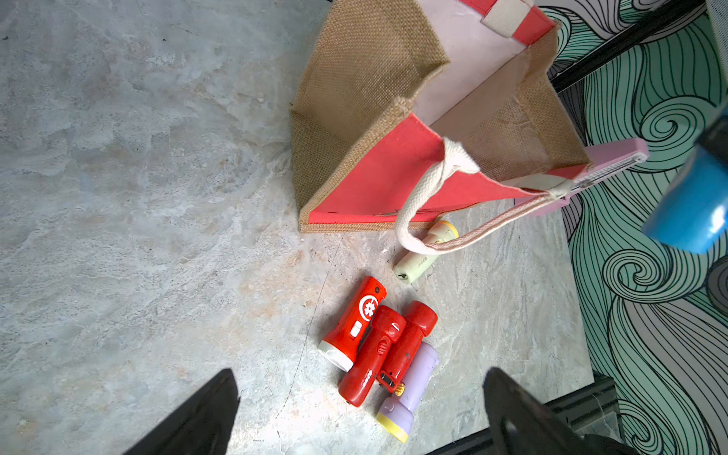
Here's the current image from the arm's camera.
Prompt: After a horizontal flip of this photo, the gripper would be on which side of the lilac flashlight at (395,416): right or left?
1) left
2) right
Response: 2)

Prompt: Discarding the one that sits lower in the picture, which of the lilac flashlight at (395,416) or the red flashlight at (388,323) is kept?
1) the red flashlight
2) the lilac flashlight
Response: 1)

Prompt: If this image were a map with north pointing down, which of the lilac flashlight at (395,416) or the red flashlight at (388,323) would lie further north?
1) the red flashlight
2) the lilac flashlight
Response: 2)

